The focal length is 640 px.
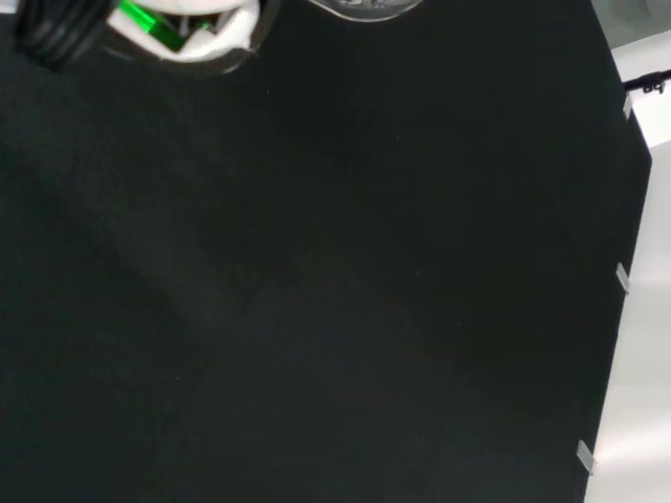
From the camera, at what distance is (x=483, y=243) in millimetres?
593

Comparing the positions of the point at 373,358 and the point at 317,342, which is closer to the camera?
the point at 317,342

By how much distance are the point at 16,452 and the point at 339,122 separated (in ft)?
0.95

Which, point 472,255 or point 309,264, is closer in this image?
point 309,264

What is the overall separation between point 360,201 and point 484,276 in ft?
0.59

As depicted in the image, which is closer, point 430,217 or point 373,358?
point 373,358

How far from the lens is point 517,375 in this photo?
0.61 meters

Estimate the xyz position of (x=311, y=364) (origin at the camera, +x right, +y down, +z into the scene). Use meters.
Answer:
(-0.017, 0.073, 0.415)

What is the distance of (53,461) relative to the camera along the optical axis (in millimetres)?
291

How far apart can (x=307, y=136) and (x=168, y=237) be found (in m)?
0.13

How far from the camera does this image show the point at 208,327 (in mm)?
358

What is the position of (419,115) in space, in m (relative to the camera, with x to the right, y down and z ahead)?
(0.068, -0.114, 0.535)

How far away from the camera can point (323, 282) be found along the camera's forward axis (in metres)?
0.43

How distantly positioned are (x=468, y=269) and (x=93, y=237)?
0.35m

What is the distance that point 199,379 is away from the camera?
0.35 meters

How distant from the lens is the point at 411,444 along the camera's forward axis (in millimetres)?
482

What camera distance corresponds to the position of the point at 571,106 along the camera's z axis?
77.9cm

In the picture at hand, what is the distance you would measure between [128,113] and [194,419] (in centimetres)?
16.6

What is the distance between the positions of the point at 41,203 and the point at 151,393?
10.8 cm

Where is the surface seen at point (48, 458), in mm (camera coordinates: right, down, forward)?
(-129, 92, 289)

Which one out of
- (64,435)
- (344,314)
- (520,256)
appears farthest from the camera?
(520,256)

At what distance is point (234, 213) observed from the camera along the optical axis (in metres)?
0.38

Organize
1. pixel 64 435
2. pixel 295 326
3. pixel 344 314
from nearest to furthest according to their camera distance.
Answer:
pixel 64 435 < pixel 295 326 < pixel 344 314
